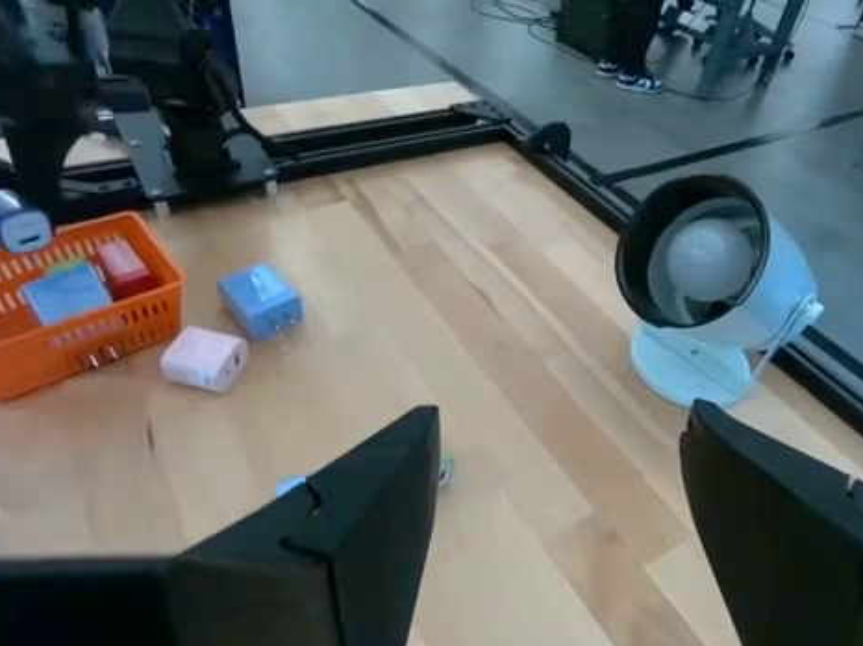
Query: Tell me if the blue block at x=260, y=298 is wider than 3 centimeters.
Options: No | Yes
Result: Yes
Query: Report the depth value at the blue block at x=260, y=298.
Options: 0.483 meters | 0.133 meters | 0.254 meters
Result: 0.483 meters
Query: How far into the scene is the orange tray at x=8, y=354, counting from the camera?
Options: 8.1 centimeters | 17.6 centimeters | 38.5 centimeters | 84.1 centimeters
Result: 38.5 centimeters
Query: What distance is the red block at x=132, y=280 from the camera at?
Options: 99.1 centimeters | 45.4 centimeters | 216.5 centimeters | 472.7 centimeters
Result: 45.4 centimeters
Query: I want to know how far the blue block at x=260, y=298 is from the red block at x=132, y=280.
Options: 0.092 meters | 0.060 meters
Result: 0.092 meters
